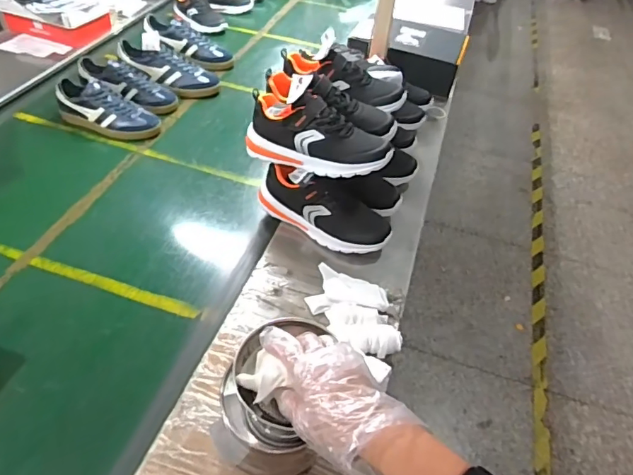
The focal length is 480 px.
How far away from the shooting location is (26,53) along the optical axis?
137.2 cm

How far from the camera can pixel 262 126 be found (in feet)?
2.857

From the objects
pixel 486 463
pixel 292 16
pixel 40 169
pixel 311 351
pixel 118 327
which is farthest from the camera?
pixel 292 16

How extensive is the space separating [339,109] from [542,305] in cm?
137.8

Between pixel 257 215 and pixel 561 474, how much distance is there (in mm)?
1181

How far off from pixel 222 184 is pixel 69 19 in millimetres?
757

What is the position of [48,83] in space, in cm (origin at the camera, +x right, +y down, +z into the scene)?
(-70.6, -40.9, 125.5)

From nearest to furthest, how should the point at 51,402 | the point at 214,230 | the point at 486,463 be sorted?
the point at 51,402 → the point at 214,230 → the point at 486,463

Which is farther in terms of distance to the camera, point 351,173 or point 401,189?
point 401,189

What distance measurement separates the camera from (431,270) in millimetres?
1913

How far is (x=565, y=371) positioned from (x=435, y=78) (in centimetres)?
107.3

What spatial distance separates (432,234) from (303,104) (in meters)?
1.368

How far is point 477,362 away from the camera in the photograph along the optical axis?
167.1cm

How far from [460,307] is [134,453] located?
1362mm

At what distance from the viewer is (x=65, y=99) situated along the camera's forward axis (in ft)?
3.742

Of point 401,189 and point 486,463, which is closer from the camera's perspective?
point 401,189

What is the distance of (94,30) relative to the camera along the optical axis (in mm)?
1469

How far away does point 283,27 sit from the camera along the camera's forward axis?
1643mm

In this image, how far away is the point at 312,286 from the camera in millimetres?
839

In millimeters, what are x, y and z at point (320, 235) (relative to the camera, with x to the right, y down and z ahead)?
(7, -5, 908)

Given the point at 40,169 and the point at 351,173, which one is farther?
the point at 40,169

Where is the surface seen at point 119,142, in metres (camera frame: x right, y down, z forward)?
(-0.457, -0.222, 1.108)

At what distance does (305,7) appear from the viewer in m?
1.846
